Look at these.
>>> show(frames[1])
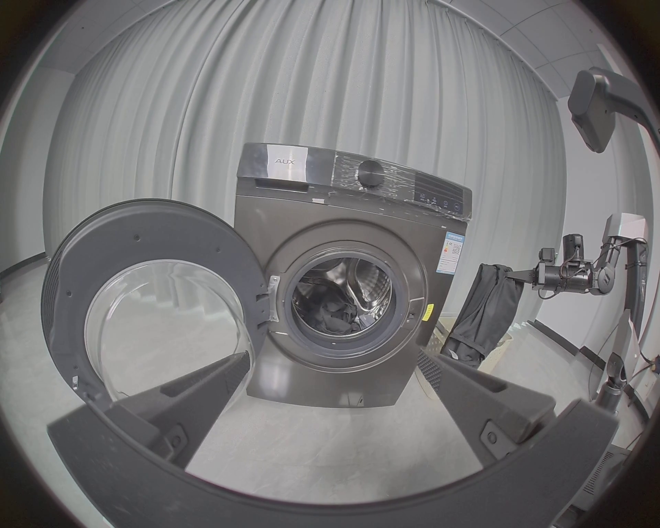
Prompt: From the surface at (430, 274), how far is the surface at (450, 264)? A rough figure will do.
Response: Best guess: 7 cm.

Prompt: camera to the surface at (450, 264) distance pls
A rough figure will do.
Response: 43 cm, roughly.

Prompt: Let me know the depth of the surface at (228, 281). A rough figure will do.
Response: I'd estimate 30 cm.

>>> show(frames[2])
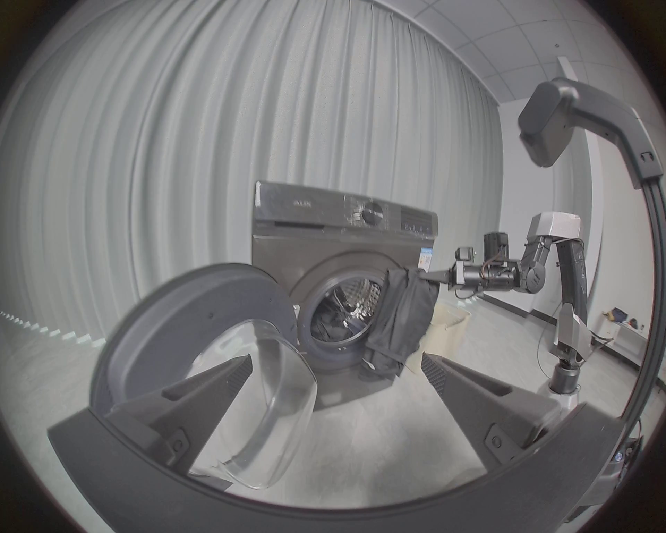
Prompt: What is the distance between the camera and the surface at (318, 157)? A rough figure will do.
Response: Estimated at 88 cm.

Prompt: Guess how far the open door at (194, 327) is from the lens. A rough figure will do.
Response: Depth: 16 cm.

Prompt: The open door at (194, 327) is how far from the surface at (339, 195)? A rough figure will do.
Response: Straight line: 40 cm.

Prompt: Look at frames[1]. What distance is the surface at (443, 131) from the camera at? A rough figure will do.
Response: The depth is 78 cm.

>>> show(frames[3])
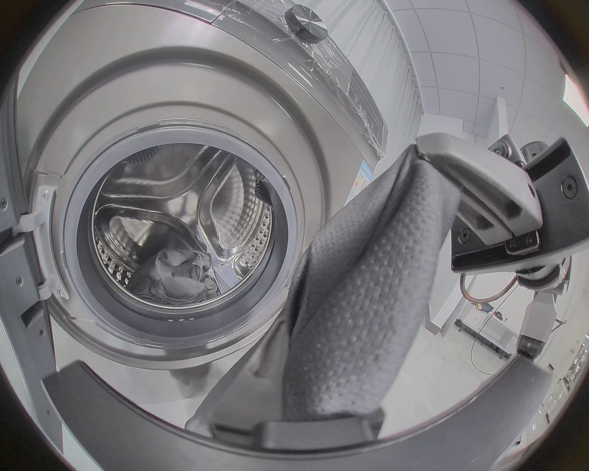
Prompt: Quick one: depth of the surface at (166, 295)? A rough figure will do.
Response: I'd say 26 cm.

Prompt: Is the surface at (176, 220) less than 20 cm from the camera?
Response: no

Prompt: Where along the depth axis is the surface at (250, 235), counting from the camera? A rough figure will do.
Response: Around 56 cm.

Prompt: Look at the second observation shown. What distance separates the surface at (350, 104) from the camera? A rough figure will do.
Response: Roughly 84 cm.

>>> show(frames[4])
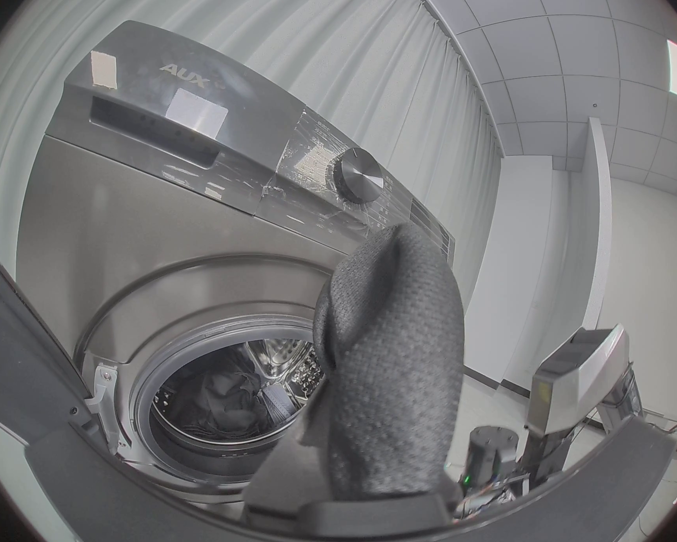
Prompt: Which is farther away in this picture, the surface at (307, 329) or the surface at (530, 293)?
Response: Looks like the surface at (530, 293).

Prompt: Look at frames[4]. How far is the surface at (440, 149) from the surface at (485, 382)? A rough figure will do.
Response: Approximately 230 cm.

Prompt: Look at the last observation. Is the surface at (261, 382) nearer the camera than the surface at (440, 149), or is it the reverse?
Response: The surface at (261, 382).

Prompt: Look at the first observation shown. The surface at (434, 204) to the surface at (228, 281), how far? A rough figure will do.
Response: Estimated: 48 cm.

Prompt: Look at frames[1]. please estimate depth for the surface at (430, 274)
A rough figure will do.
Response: The camera is 44 cm from the surface at (430, 274).

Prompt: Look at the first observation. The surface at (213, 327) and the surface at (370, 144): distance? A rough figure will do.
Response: Just about 101 cm.

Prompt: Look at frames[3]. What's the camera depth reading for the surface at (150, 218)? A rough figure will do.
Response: That's 33 cm.

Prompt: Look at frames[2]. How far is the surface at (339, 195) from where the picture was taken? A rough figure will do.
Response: Maybe 43 cm.

